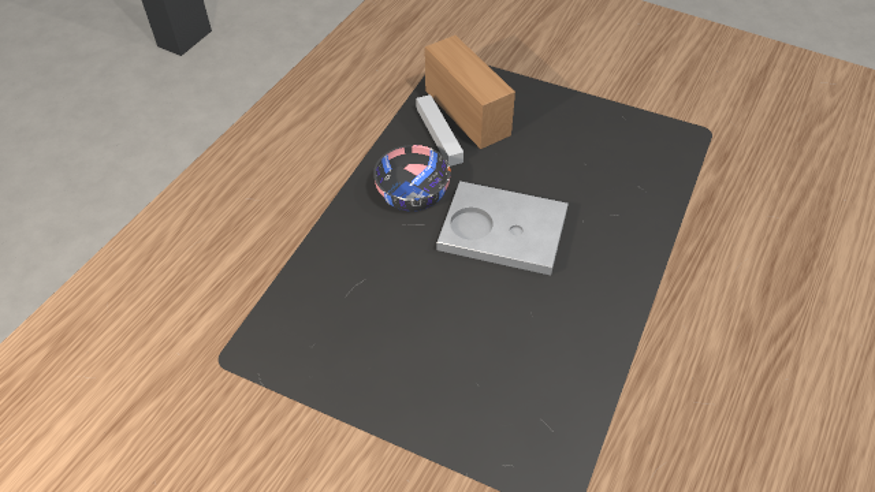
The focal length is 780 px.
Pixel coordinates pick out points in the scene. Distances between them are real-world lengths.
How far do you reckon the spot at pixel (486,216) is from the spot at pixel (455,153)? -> ~9 cm
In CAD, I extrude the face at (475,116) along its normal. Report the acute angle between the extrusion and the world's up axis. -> ~90°
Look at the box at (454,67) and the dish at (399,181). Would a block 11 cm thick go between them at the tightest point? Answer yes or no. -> No
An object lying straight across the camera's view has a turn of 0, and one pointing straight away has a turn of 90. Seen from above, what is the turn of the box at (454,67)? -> ~58°
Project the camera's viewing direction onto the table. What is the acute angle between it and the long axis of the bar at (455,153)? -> ~21°
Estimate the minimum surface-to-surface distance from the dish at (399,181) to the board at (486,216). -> ~1 cm
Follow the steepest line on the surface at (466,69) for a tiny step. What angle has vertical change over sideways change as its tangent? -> ~0°
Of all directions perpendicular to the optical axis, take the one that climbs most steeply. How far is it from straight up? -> ~51°
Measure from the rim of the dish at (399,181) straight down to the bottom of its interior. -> ~2 cm
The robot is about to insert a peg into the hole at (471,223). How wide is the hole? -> ~4 cm
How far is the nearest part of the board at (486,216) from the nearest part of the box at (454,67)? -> ~7 cm
